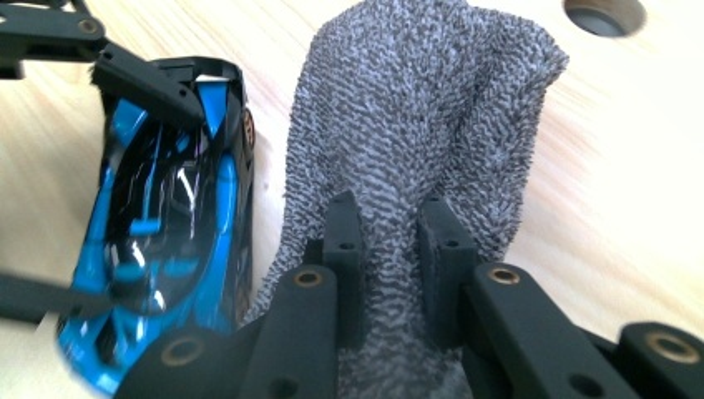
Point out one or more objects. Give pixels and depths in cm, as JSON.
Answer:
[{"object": "grey cloth", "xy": [424, 125], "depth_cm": 8.5}]

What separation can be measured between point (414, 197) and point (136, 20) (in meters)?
0.25

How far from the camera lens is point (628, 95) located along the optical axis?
0.20 metres

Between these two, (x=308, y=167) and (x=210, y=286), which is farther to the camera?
(x=210, y=286)

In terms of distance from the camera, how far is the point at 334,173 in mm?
93

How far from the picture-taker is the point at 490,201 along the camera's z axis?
0.09 meters

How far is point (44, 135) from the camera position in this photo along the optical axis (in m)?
0.20

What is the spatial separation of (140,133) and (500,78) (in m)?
0.15

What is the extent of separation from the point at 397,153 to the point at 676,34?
24.5 centimetres

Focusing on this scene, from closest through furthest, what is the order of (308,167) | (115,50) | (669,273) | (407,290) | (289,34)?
(407,290) < (308,167) < (115,50) < (669,273) < (289,34)

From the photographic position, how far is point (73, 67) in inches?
8.65

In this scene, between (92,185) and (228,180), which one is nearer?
(228,180)

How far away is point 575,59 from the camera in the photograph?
211mm

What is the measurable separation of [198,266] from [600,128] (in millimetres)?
209

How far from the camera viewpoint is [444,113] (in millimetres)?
86

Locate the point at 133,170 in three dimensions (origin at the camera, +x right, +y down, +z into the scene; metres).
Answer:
(-0.092, -0.012, 0.152)

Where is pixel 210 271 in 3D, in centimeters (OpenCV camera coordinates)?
(-5.5, 2.8, 14.0)

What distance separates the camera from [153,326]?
13.4cm
